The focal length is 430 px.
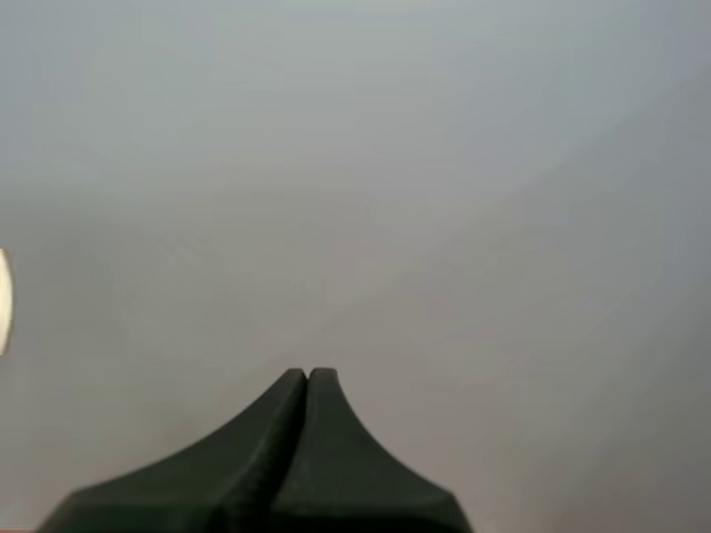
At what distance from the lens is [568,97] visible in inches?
12.22

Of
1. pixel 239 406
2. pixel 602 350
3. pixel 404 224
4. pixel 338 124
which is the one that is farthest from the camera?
pixel 239 406

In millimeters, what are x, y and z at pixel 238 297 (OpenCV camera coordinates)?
(-108, 24, 388)

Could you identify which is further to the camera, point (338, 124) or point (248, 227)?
point (248, 227)

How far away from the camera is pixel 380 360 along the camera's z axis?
1.349 feet

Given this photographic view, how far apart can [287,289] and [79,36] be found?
0.241 metres

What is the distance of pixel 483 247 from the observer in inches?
14.24

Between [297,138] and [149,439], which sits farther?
[149,439]

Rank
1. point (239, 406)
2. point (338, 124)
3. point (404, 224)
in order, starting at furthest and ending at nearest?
1. point (239, 406)
2. point (404, 224)
3. point (338, 124)

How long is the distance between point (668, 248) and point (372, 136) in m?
0.265

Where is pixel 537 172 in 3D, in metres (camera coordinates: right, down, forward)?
(0.140, -0.077, 0.335)

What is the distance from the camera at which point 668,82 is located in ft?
1.000

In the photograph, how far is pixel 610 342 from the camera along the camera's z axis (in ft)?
1.302

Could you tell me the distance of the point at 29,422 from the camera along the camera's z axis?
1.504 ft

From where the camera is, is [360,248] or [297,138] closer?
[297,138]

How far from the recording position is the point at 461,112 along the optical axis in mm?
317

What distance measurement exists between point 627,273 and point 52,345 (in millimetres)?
537

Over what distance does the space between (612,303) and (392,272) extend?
7.82 inches

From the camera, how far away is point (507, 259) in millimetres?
365

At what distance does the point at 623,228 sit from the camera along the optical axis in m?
0.352

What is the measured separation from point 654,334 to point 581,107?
0.737ft

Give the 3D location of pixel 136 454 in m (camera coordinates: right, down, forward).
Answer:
(-0.246, 0.204, 0.472)

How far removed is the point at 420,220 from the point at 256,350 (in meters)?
0.198
